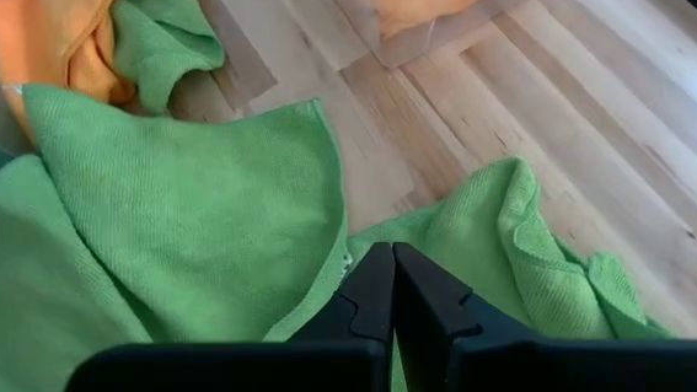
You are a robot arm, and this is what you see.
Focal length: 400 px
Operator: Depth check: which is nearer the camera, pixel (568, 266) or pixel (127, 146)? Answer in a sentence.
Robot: Pixel (568, 266) is closest.
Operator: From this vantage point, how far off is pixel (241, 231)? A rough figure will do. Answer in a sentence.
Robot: It's roughly 0.27 m from the lens.
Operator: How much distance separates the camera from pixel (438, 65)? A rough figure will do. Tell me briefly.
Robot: About 0.32 m from the camera.
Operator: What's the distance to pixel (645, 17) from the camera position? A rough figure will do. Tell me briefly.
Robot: Estimated at 0.32 m.
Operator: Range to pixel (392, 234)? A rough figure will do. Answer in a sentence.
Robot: It's roughly 0.28 m from the lens.
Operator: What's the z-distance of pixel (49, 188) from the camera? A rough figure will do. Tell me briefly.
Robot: Roughly 0.24 m from the viewpoint.
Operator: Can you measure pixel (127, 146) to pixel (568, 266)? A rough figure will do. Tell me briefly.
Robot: Somewhere around 0.28 m.
